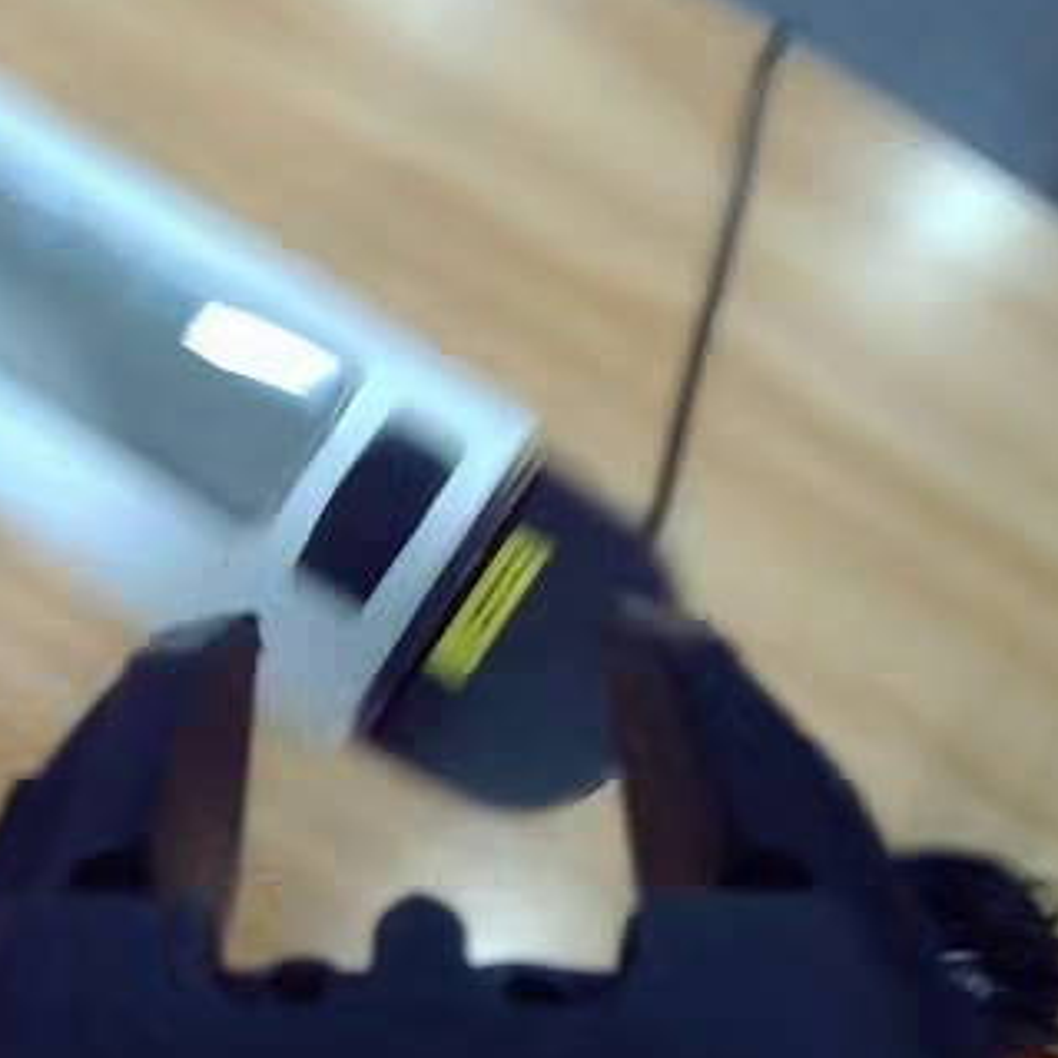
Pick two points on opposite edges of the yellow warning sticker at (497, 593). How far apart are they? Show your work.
Actual size ≈ 5.2 cm
Endpoints: (439, 683), (535, 535)
Size in pixels = √((535 − 439)² + (683 − 535)²) = 176 px
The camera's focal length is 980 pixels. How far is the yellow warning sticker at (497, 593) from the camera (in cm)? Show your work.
Depth = focal length × actual size ÷ size in pixels = 980 × 5.2 ÷ 176 = 29.0 cm
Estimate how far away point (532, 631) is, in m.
0.288
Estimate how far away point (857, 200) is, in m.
0.493
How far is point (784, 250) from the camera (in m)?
0.487
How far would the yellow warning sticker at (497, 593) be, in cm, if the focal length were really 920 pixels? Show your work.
Depth = focal length × actual size ÷ size in pixels = 920 × 5.2 ÷ 176 = 27.2 cm
